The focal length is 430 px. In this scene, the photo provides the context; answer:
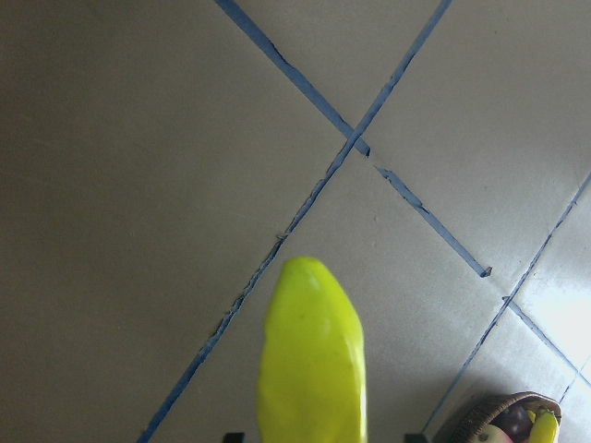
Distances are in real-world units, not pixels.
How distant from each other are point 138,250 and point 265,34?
18.4 centimetres

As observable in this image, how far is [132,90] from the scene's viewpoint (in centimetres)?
28.1

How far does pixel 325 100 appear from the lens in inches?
14.09

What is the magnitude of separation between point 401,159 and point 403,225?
0.242ft

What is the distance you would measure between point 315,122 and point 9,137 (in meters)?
0.217

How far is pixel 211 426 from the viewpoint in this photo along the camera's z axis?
15.96 inches

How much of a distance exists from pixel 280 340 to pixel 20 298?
22.5 cm

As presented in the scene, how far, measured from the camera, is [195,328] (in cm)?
36.3

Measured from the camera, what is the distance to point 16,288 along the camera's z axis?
0.925ft

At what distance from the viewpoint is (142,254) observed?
31.9 cm

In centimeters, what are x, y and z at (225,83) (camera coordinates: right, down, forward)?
(-5.1, -10.2, 31.1)

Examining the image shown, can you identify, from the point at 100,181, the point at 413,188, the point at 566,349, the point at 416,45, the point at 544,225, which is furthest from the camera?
the point at 566,349

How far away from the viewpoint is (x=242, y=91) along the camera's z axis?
319 millimetres

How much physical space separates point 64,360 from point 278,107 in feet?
0.815

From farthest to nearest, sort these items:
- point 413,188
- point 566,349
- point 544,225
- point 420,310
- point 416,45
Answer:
point 566,349, point 544,225, point 420,310, point 413,188, point 416,45

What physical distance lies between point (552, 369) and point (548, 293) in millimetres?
201

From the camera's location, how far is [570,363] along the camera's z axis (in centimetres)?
81.8

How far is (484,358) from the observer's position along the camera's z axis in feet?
2.078

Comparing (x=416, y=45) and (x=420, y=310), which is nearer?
(x=416, y=45)

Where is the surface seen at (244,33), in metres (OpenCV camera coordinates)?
(-0.037, -0.136, 0.307)

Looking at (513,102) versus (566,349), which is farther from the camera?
(566,349)

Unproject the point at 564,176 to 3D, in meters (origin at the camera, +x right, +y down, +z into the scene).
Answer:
(0.372, -0.065, 0.592)

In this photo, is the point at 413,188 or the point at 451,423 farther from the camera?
the point at 451,423
